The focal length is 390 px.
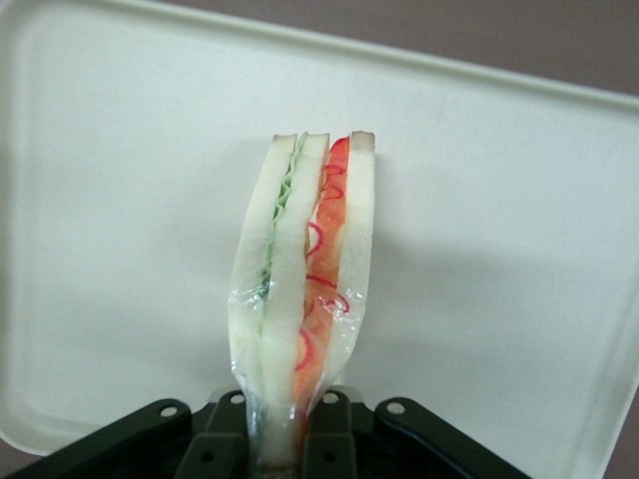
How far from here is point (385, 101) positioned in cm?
20.6

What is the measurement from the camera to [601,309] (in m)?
0.23

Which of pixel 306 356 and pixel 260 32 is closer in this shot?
pixel 306 356

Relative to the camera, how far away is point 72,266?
227 millimetres

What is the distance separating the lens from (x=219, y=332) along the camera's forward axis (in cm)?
23.4

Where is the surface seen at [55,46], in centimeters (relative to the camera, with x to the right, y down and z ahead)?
(-14.0, -10.4, 20.3)

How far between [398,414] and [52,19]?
0.811 feet

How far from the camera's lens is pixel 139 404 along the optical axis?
0.801 ft

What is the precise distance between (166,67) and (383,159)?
0.13 metres

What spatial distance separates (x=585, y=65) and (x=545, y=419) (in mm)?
208

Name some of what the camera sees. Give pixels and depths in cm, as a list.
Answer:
- sandwich [305,289]: 11.8 cm

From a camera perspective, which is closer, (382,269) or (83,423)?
(382,269)

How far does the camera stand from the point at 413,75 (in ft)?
0.67

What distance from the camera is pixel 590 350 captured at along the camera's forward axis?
232 mm

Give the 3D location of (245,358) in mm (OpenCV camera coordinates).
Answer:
(-23, 33, 113)

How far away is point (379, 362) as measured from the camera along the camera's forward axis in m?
0.23

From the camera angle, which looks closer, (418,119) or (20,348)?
(418,119)

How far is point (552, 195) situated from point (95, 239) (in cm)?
26.1
